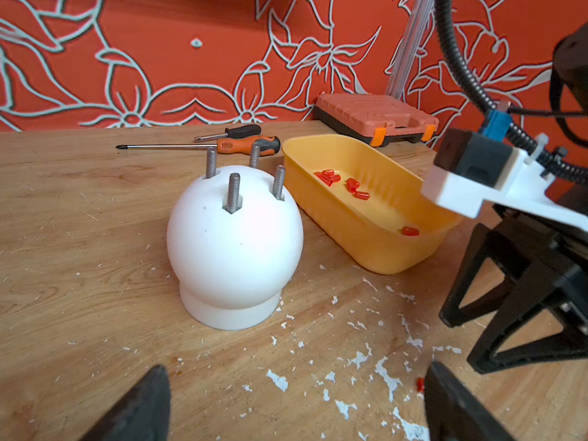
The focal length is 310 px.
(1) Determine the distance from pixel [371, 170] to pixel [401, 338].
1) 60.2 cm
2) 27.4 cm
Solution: 2
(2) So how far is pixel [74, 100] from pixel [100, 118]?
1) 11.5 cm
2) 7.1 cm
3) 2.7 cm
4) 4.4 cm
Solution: 4
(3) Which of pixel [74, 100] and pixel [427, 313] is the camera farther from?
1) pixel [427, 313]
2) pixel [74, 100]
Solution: 2
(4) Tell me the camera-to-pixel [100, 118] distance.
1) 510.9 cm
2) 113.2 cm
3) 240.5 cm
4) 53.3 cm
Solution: 4
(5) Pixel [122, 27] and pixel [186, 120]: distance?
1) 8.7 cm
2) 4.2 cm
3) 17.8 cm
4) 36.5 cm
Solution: 3
